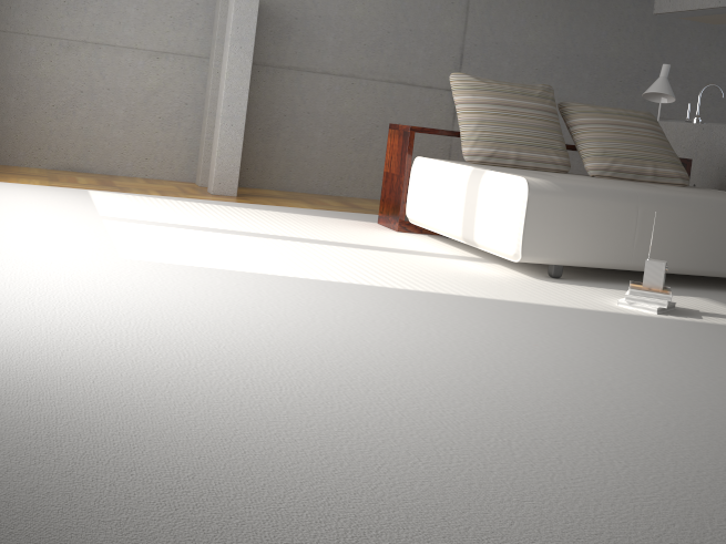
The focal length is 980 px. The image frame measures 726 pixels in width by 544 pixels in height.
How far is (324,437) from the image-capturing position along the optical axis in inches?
89.8

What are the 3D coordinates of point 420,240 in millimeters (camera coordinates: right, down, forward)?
(364, -200, 6240)

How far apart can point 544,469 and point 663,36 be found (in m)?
8.38

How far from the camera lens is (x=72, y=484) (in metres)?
1.84

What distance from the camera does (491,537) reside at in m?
1.85

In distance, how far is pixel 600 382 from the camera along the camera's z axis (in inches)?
123

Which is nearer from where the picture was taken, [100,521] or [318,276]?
[100,521]

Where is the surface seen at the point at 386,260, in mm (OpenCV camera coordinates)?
(121, -61, 5170)

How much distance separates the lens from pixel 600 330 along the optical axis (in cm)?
397

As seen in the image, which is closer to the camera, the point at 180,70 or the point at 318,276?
the point at 318,276

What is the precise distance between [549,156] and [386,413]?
4280mm

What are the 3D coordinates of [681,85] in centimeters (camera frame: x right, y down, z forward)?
(324, -189, 988)

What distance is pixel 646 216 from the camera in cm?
530

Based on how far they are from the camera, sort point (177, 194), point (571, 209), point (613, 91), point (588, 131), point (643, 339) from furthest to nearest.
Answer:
point (613, 91) → point (177, 194) → point (588, 131) → point (571, 209) → point (643, 339)

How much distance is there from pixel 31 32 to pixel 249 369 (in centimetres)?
602

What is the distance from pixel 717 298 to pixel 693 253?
0.29m

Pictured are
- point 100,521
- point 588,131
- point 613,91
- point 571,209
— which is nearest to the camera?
point 100,521

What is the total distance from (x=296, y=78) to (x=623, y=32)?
339 cm

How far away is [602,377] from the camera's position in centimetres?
319

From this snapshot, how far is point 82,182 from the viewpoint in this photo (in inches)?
288

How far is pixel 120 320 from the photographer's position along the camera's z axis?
123 inches

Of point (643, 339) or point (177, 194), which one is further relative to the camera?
point (177, 194)

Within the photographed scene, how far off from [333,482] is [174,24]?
6819mm
